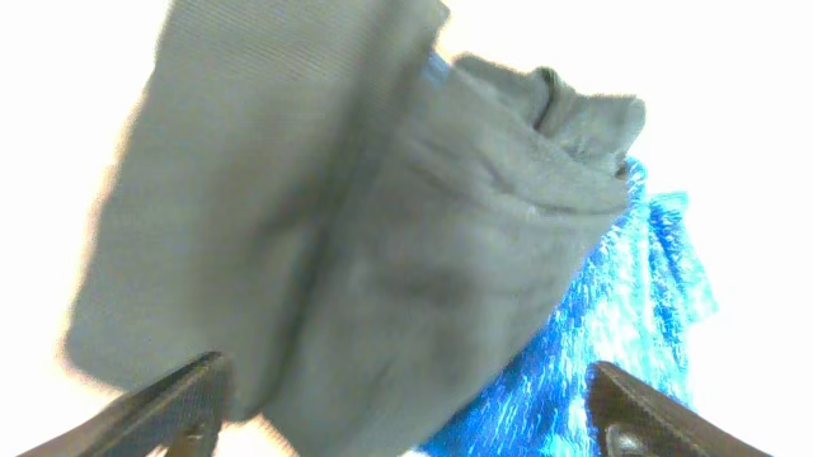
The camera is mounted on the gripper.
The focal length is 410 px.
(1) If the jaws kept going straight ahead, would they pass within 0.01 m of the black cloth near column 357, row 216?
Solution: no
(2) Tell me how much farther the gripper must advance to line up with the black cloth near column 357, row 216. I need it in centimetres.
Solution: 9.6
